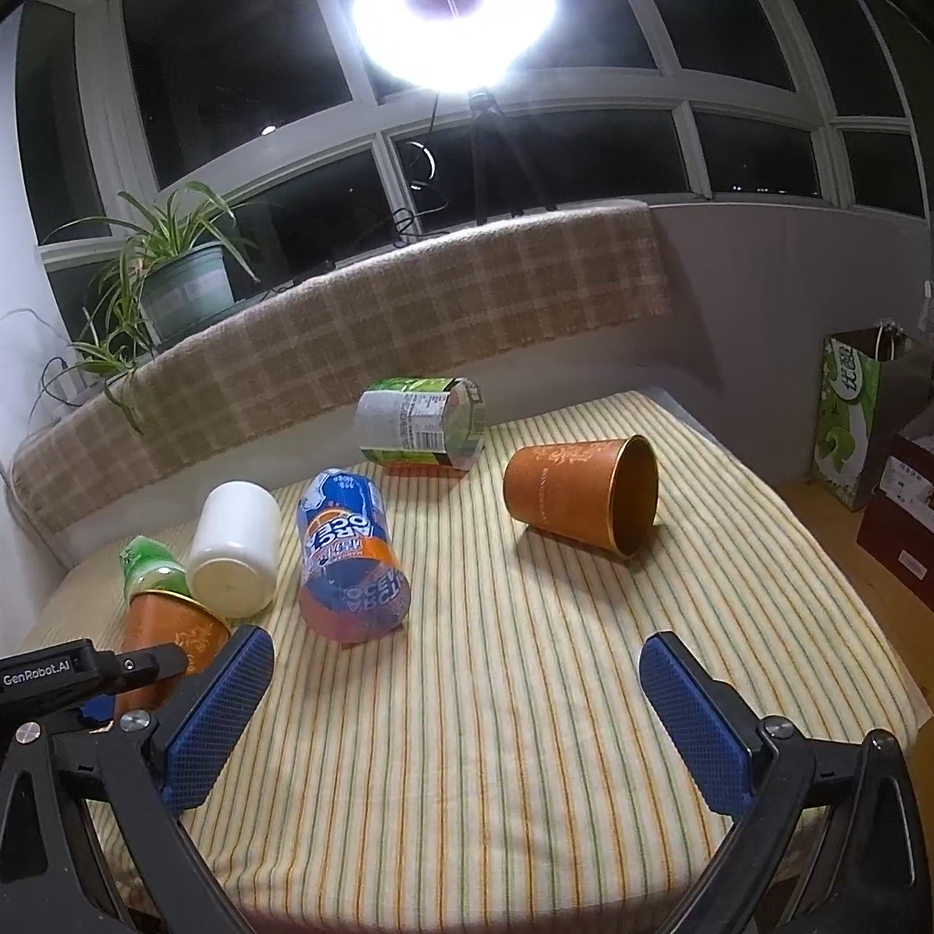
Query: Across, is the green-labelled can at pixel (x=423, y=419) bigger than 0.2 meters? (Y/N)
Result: N
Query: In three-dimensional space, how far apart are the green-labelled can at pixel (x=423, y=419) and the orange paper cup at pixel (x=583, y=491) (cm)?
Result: 16.4 centimeters
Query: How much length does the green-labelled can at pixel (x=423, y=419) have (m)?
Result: 0.122 meters
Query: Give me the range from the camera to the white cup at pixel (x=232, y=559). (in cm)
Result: 27.8 centimeters
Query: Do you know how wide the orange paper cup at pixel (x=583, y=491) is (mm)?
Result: 61 millimeters
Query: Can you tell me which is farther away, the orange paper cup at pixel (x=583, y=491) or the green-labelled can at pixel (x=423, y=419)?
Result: the green-labelled can
